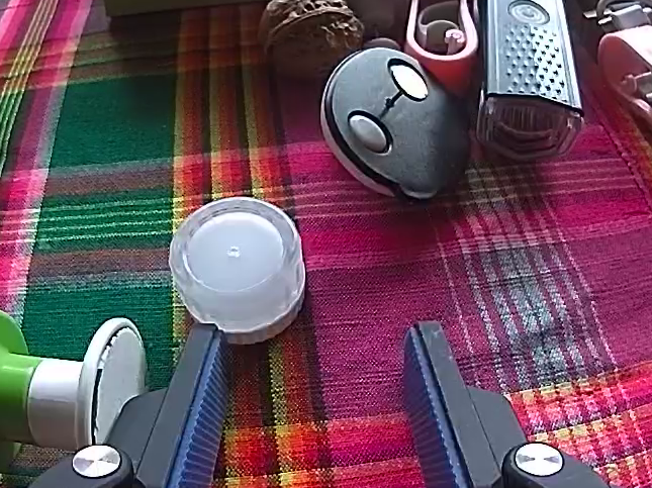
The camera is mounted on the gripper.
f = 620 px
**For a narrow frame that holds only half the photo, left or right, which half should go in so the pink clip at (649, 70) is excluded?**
Left.

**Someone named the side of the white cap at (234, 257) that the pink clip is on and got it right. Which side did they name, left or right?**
Right.

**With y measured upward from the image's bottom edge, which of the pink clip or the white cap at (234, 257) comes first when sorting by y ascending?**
The white cap.

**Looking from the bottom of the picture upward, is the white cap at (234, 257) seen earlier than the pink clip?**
Yes.

